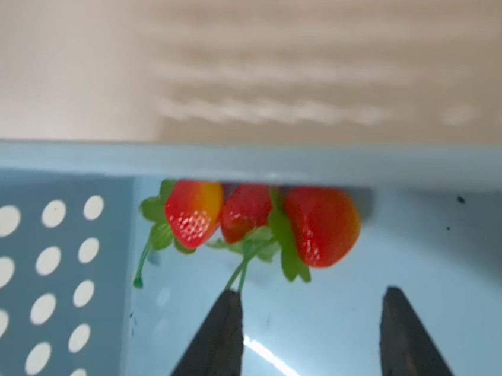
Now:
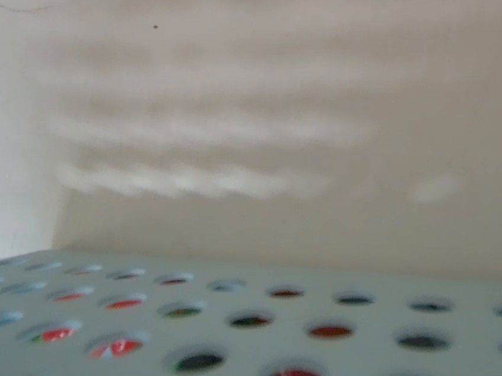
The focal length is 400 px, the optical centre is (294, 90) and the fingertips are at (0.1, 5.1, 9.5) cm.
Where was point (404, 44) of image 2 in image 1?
[448, 10]
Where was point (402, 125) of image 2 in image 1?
[443, 69]
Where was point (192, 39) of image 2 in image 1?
[275, 2]
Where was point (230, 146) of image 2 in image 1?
[305, 85]
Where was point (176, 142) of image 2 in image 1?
[260, 81]
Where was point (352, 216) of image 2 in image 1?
[402, 135]
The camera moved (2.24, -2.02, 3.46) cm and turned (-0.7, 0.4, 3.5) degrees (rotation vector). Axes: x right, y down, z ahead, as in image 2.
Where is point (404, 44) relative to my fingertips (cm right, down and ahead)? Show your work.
In image 1: (448, 10)
Lens distortion: small
Corrected for the turn = (448, 10) rotated by (0.7, -0.4, -3.5) degrees = (440, -4)
Parallax in y = -4 - 44 = -48 px
Pixels from centre = -4 - 90 = -94 px
Depth = (focal length * move down - pixels from centre * move ahead) / parallax = (400 * (-2.02) - (-94) * 3.46) / (-48) = (-808 - (-325.24)) / (-48) = -482.76 / (-48) = 10.1 cm
Right of the camera = (x - centre x) * depth / focal length = (404 - 294) * 10.1 / 400 = 2.8 cm
Down from the camera = (y - centre y) * depth / focal length = (44 - 90) * 10.1 / 400 = -1.2 cm
Offset = (right, down, depth) - fingertips = (2.8, -1.2, 10.1) - (0.1, 5.1, 9.5) = (2.7, -6.3, 0.6) cm
Is that point where the fingertips would close? no
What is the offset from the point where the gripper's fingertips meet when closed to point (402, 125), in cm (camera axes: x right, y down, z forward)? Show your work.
In image 1: (443, 69)
Lens distortion: small
Corrected for the turn = (443, 69) rotated by (0.7, -0.4, -3.5) degrees = (438, 55)
Parallax in y = 55 - 125 = -70 px
Pixels from centre = 55 - 90 = -35 px
Depth = (focal length * move down - pixels from centre * move ahead) / parallax = (400 * (-2.02) - (-35) * 3.46) / (-70) = (-808 - (-121.1)) / (-70) = -686.9 / (-70) = 9.8 cm
Right of the camera = (x - centre x) * depth / focal length = (402 - 294) * 9.8 / 400 = 2.6 cm
Down from the camera = (y - centre y) * depth / focal length = (125 - 90) * 9.8 / 400 = 0.9 cm
Offset = (right, down, depth) - fingertips = (2.6, 0.9, 9.8) - (0.1, 5.1, 9.5) = (2.5, -4.2, 0.3) cm
Is that point where the fingertips would close? no
